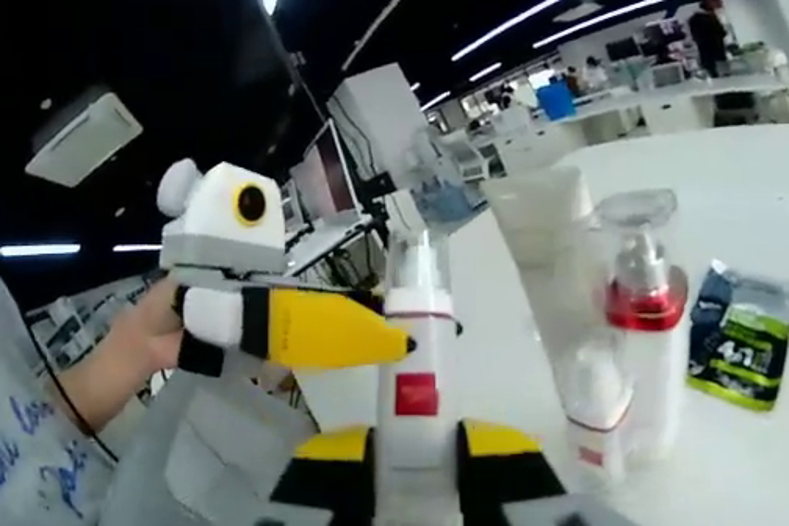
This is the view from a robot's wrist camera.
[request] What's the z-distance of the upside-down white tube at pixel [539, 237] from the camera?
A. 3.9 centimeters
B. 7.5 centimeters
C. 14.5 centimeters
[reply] C
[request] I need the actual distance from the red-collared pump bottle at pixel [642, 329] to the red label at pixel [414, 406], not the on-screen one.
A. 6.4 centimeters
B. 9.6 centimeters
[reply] B
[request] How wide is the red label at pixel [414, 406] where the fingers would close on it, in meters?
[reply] 0.015 meters
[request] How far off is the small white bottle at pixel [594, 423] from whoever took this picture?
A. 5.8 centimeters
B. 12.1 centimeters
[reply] B
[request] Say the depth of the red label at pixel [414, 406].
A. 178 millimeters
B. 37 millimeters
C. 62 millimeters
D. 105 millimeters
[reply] D
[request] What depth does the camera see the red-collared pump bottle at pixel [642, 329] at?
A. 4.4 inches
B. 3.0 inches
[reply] A
